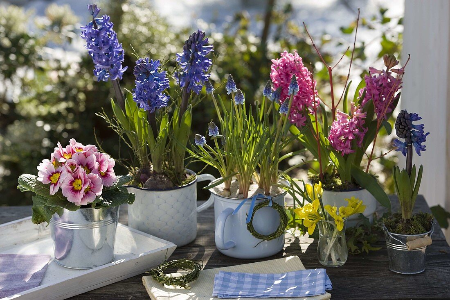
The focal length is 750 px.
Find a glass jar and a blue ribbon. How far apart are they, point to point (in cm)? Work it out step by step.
Glass jar: at (331, 244), depth ≈ 126.9 cm
Blue ribbon: at (252, 205), depth ≈ 125.5 cm
Gap in the image plane ≈ 15.2 cm
Depth gap = 126.9 − 125.5 = 1.4 cm
Total distance = √(gap in the image plane² + depth gap²) = √(15.2² + 1.4²) = 15.3 cm
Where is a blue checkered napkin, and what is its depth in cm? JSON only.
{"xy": [271, 284], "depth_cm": 119.7}
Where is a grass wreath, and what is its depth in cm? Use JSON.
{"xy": [178, 279], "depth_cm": 120.3}
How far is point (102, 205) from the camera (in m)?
1.200
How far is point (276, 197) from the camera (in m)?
1.291
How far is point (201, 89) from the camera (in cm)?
131.2
